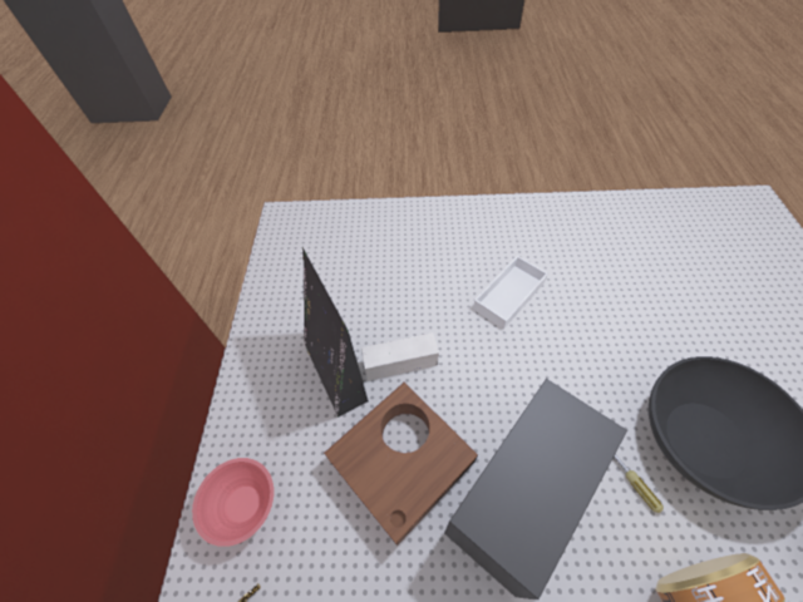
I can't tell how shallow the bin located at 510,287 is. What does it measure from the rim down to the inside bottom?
2.1 cm
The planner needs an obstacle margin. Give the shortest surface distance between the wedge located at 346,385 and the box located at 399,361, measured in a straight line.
1.0 cm
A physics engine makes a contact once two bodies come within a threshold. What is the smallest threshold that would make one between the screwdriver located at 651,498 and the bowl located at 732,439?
3.2 cm
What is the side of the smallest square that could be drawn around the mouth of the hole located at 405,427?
5.3 cm
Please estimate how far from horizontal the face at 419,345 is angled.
0 degrees
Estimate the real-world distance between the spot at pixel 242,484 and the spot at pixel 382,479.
15.4 cm
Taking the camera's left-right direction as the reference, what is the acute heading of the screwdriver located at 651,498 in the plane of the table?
61 degrees
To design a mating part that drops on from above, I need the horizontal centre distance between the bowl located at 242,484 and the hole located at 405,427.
18.5 cm
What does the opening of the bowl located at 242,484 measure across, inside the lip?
7.2 cm
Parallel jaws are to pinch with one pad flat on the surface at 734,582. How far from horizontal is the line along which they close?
83 degrees
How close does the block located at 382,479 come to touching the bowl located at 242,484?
5.6 cm
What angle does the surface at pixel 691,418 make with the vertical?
90 degrees
